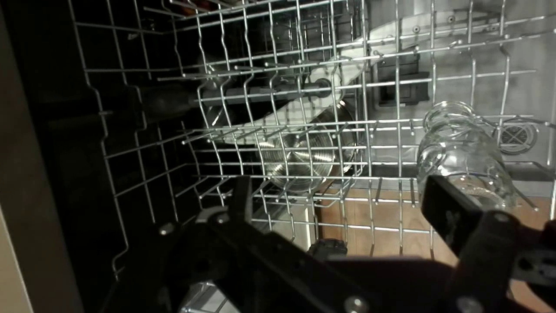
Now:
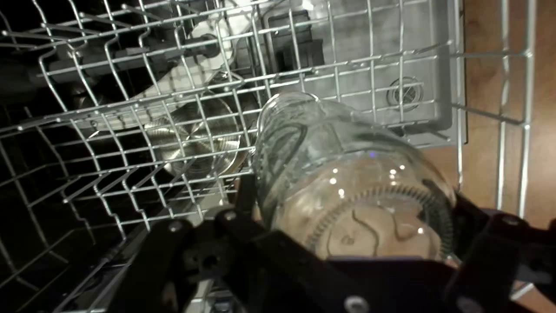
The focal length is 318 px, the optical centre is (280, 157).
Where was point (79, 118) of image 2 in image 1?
[215, 133]
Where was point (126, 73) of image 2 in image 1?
[254, 103]
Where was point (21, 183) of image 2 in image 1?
[170, 176]
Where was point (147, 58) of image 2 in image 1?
[273, 96]
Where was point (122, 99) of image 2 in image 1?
[248, 122]
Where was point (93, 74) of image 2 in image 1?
[231, 103]
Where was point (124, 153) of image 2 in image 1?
[242, 164]
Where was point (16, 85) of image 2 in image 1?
[179, 106]
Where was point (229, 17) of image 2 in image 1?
[343, 65]
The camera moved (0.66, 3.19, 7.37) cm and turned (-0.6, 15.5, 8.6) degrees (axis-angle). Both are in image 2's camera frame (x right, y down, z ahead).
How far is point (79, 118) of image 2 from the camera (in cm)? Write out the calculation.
Match in image 1: (215, 133)
Lens distortion: small
With the camera's turn undone = (215, 133) rotated by (0.6, -15.5, -8.6) degrees = (114, 145)
Parallax in x = 114 − 79 = 35 px
Pixels from centre = 114 − 280 = -166 px
Depth = (focal length × move right − pixels from centre × move ahead) ÷ parallax = (318 × 0.66 − (-166) × 7.37) ÷ 35 = (209.88 − (-1223.42)) ÷ 35 = 1433.3 ÷ 35 = 41.0 cm
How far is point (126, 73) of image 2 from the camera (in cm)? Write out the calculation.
Match in image 1: (254, 103)
Lens distortion: small
With the camera's turn undone = (254, 103) rotated by (0.6, -15.5, -8.6) degrees = (154, 107)
Parallax in y = 107 − 73 = 34 px
Pixels from centre = 107 − 157 = -50 px
Depth = (focal length × move down − pixels from centre × move ahead) ÷ parallax = (318 × 3.19 − (-50) × 7.37) ÷ 34 = (1014.42 − (-368.5)) ÷ 34 = 1382.92 ÷ 34 = 40.7 cm
